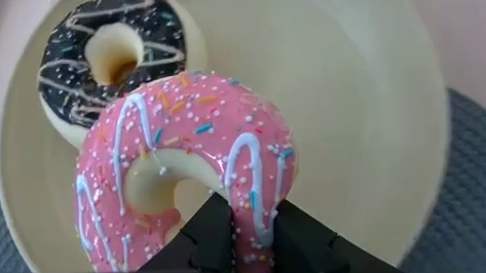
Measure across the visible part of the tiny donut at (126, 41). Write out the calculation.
Physical span ~ 7.7 cm
Edge pixels: (40, 101), (184, 9)
Apparent span = sqrt((184 - 40)**2 + (101 - 9)**2) = 171 px
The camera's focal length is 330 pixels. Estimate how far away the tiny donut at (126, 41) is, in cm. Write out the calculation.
Distance = focal length * physical span / apparent span = 330 * 7.7 / 171 = 14.9 cm
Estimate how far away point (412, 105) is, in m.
0.134
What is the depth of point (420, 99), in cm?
13.2
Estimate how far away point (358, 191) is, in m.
0.138
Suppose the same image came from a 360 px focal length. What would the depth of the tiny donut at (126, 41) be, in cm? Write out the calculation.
Distance = focal length * physical span / apparent span = 360 * 7.7 / 171 = 16.2 cm
